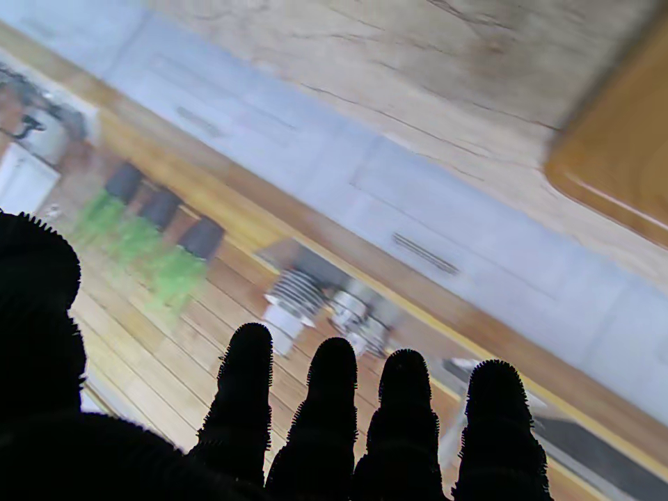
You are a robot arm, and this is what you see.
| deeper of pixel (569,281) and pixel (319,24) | pixel (569,281) |
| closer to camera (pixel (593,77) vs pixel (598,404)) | pixel (593,77) |
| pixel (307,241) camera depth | 44.7 centimeters |
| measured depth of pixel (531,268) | 40.4 centimeters |
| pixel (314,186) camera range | 46.5 centimeters |
